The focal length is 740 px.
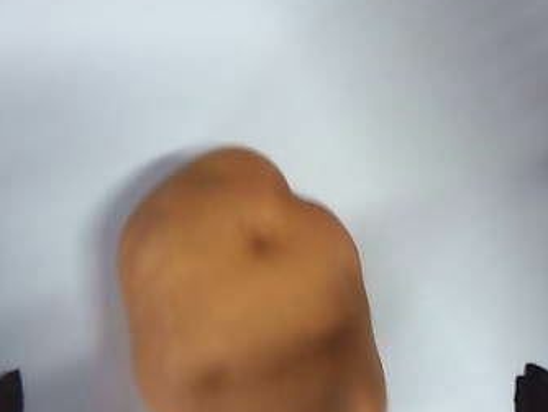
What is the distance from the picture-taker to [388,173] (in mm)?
261

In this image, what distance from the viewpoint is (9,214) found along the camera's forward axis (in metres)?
0.23

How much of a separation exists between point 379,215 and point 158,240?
96mm

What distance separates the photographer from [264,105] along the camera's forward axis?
10.20 inches

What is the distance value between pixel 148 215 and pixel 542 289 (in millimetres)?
148

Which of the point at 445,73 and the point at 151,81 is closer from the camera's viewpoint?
the point at 151,81

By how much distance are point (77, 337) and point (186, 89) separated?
0.297ft

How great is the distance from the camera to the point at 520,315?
25.9 cm

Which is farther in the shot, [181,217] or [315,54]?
[315,54]

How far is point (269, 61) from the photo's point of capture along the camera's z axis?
0.27 meters

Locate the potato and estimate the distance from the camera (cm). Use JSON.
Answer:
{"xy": [250, 315], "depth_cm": 17.8}

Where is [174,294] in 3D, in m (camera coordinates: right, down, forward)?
(-0.024, 0.021, 0.179)

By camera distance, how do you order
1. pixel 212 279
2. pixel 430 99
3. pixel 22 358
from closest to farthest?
pixel 212 279 < pixel 22 358 < pixel 430 99

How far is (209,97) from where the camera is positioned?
0.26m

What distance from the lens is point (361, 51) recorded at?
27.4cm

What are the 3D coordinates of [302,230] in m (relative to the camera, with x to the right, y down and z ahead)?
(0.007, 0.006, 0.192)

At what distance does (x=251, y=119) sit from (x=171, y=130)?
2.8 centimetres

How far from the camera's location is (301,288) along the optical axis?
184mm
